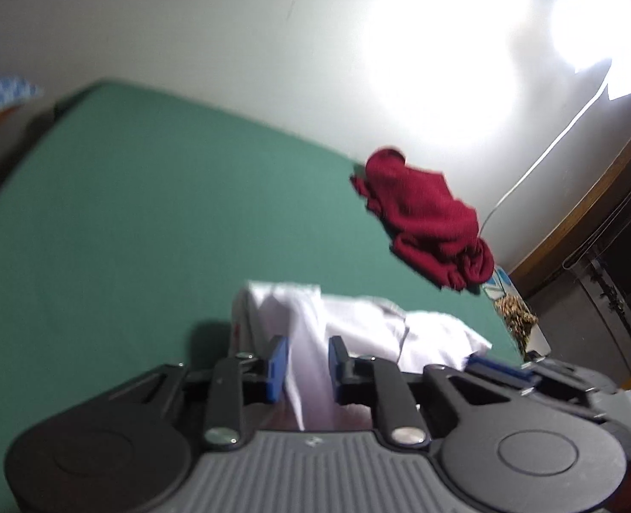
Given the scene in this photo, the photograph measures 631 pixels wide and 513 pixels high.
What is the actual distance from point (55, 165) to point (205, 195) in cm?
19.1

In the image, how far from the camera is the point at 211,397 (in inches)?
2.84

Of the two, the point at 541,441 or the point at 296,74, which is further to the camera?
the point at 296,74

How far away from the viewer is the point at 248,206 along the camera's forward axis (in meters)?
0.386

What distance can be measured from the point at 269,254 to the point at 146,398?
276 millimetres

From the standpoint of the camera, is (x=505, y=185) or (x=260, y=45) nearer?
(x=260, y=45)

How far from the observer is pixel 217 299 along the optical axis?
10.54 inches

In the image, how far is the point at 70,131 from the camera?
0.295 meters

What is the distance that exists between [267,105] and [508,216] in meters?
0.984

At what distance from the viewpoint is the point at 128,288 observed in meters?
0.224

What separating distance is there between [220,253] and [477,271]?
19.54 inches

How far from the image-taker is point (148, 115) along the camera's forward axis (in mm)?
413

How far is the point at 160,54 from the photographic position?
447 millimetres

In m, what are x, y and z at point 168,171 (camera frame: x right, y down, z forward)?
(-0.178, -0.104, 0.348)

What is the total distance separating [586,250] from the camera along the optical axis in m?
1.338

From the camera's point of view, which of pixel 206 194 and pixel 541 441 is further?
pixel 206 194

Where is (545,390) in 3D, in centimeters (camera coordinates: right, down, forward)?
(17.8, 10.2, 18.2)
